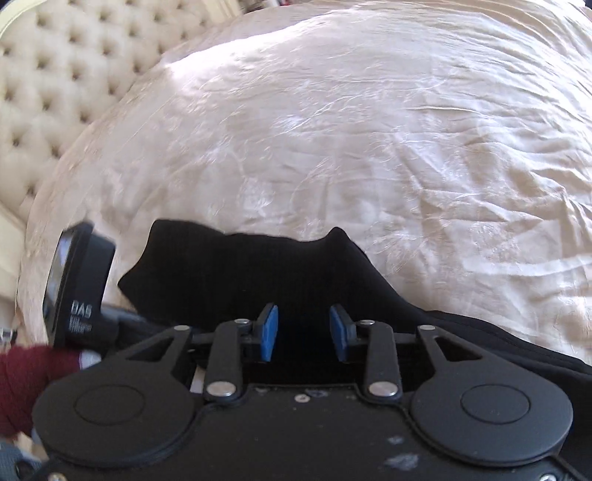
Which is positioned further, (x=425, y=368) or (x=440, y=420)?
(x=425, y=368)

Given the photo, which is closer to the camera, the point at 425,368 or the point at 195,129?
the point at 425,368

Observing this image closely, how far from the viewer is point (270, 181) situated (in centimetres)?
33.7

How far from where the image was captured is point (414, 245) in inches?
9.57

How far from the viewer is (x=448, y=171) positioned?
268 millimetres

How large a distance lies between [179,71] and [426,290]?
85.9cm

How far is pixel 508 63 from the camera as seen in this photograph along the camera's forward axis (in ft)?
1.145

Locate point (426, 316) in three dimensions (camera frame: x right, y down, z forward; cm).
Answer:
(7.9, 4.8, 16.5)

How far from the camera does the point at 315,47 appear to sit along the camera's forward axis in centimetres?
57.9

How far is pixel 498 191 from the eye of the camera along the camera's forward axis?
9.34 inches

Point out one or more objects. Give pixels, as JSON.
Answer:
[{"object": "dark red sleeve", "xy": [26, 385]}]

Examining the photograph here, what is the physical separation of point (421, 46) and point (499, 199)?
1.478 ft

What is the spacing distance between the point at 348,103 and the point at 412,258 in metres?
0.275

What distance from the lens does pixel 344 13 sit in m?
0.729

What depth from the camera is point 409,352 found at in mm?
84

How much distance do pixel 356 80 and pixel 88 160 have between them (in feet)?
2.095

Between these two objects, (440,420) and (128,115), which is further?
(128,115)

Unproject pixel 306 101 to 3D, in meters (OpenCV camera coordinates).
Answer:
(0.001, -0.239, 0.423)
